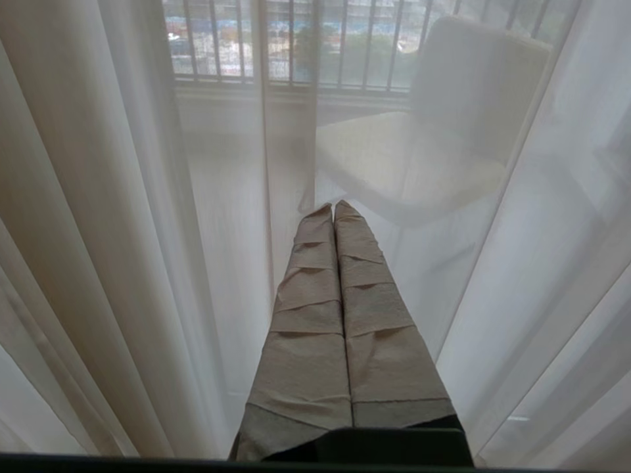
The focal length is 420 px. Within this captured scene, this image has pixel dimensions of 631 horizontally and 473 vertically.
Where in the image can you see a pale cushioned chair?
(434, 125)

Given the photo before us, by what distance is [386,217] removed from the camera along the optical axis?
0.49 m

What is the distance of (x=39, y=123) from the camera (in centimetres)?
36.9

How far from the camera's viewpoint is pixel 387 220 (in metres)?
0.49

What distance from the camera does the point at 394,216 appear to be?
48.9cm

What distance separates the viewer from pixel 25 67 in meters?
0.34

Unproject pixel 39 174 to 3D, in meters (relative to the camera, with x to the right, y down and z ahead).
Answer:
(-0.269, -0.061, 0.402)

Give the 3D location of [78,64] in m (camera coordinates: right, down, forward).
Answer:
(-0.190, -0.138, 0.332)

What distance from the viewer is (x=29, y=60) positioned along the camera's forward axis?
1.090 ft

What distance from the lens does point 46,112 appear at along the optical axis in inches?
14.22

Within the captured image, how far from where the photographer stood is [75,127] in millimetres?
376
